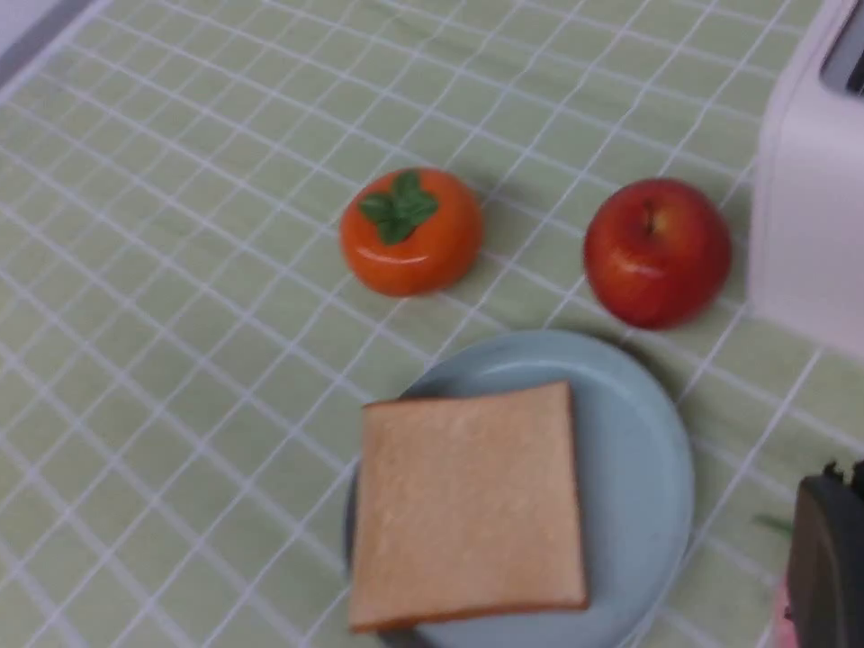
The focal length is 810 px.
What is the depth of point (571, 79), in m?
0.59
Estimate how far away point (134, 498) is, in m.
0.52
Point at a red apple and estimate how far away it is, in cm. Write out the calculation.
Position in the image: (656, 246)
Edges: (603, 305), (709, 200)
Apparent size = √((709 - 603)² + (305 - 200)²) = 149 px
True size ≈ 7.9 cm
Distance = focal length · true size / apparent size = 810 · 7.9 / 149 = 42.9 cm
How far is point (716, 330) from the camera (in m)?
0.46
